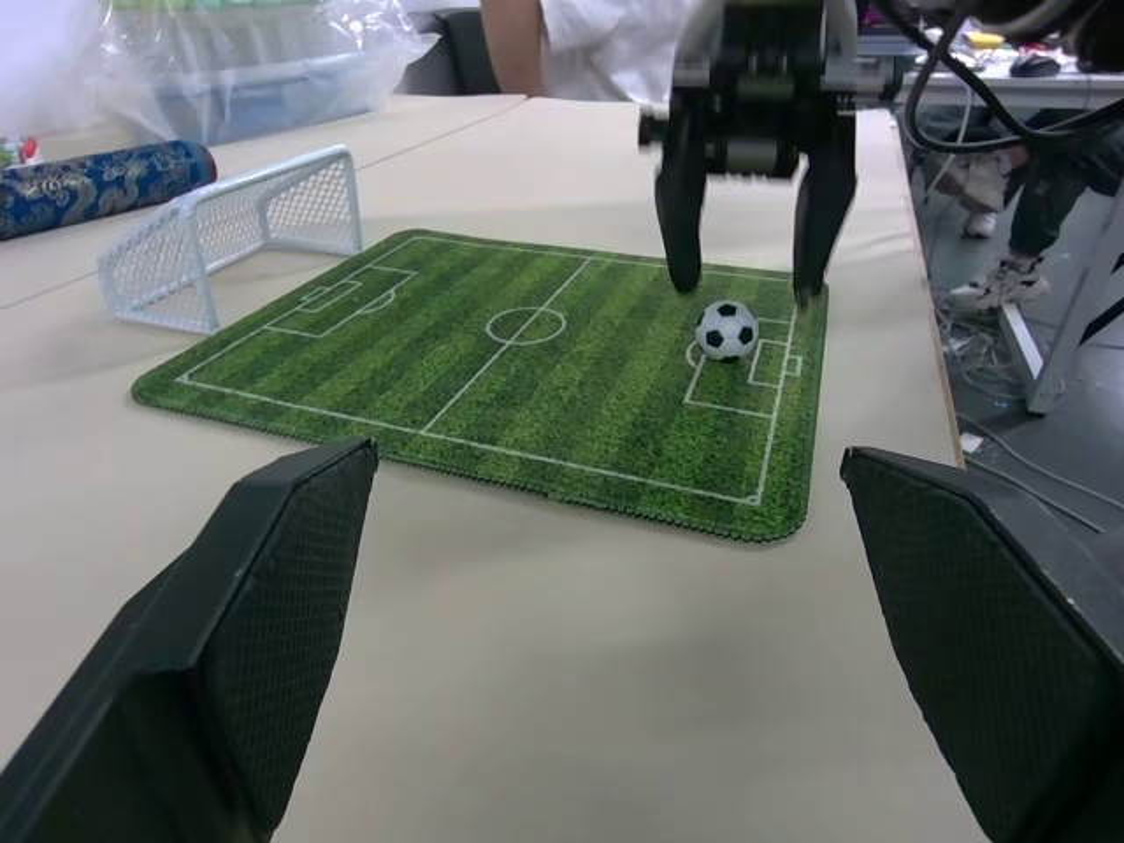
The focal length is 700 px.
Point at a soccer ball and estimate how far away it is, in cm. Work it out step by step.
Pixel: (727, 332)
Edge pixels: (696, 331), (757, 331)
Span in pixels = 757 - 696 = 61 px
Real span ~ 2.3 cm
Depth = focal length * real span / span in pixels = 700 * 2.3 / 61 = 26.4 cm
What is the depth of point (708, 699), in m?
0.139
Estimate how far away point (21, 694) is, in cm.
14.4
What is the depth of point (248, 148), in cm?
61.7
